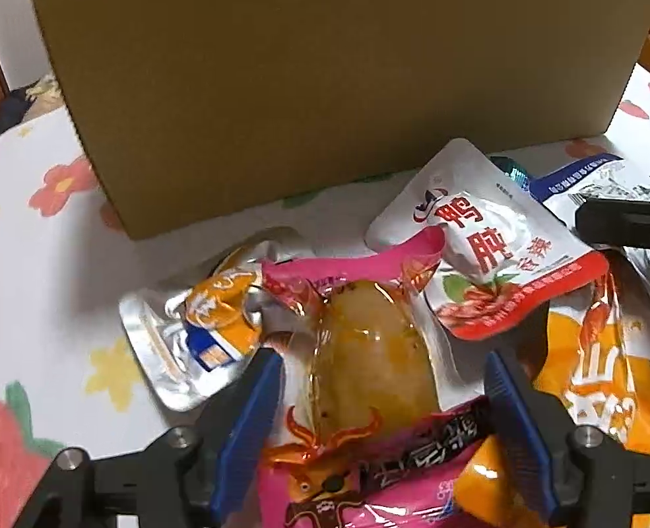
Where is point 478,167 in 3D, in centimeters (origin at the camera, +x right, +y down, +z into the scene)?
(6.4, -4.0, 15.8)

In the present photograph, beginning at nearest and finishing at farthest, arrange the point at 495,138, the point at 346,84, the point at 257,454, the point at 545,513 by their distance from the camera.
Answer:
1. the point at 545,513
2. the point at 257,454
3. the point at 346,84
4. the point at 495,138

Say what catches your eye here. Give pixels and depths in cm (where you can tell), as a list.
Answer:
- silver-and-orange pouch [192,342]: 14.0 cm
- pink packet [370,513]: 10.1 cm
- larger orange pack [608,375]: 10.1 cm
- cardboard box [337,78]: 14.5 cm
- white-and-red pouch [488,249]: 14.2 cm
- flower-print cloth [27,474]

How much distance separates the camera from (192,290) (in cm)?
15.6

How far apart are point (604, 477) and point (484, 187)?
0.125 meters

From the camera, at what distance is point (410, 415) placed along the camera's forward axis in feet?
0.330

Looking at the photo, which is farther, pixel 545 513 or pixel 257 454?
pixel 257 454

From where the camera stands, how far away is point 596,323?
0.114m

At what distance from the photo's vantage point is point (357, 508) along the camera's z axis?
0.102 metres

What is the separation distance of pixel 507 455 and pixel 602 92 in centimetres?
22.2

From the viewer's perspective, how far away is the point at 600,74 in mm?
176

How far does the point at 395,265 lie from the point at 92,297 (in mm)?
132

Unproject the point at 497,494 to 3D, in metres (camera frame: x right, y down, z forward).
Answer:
(0.042, 0.060, 0.085)

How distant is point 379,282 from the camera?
0.413 ft

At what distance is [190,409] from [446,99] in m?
0.165

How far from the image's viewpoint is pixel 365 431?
9.9 centimetres

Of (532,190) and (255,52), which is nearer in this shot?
(255,52)

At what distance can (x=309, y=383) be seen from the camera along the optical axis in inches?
4.62
